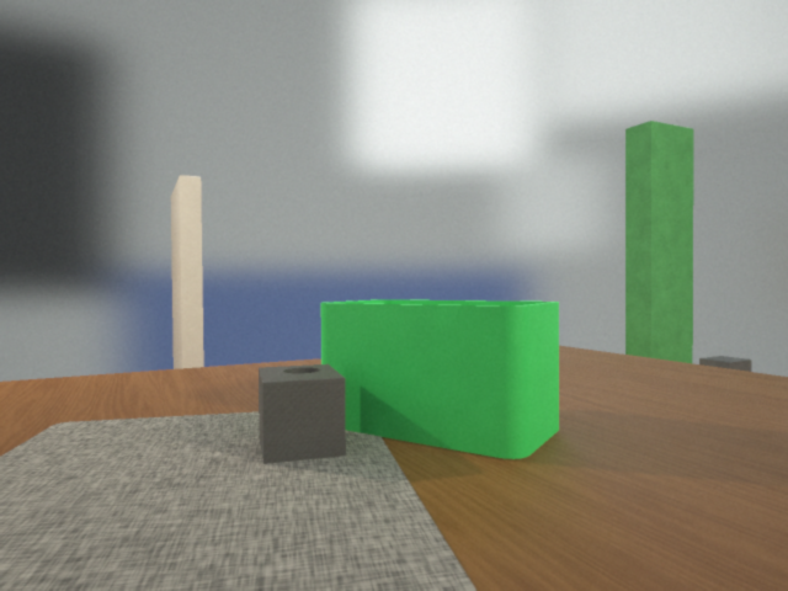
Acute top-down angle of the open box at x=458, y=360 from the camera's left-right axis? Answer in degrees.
32

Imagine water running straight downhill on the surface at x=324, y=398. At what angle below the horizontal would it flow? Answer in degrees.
90

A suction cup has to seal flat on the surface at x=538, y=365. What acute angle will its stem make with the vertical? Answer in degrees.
90

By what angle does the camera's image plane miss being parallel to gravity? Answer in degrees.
1

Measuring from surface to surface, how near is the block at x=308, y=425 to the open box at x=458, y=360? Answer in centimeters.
0.8

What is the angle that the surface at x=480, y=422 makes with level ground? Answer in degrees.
90

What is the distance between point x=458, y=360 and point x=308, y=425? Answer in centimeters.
11.8

